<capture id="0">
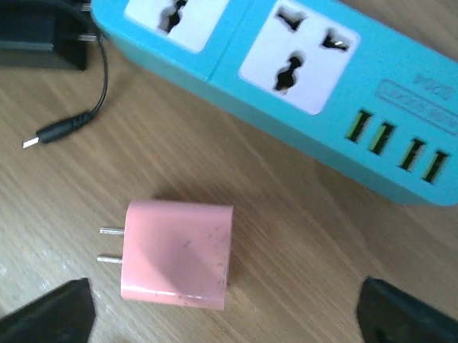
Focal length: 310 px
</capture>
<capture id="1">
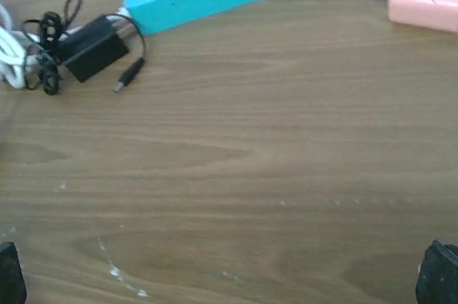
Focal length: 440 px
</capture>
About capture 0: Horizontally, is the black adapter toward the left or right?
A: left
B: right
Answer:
A
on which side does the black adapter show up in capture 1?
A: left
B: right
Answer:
A
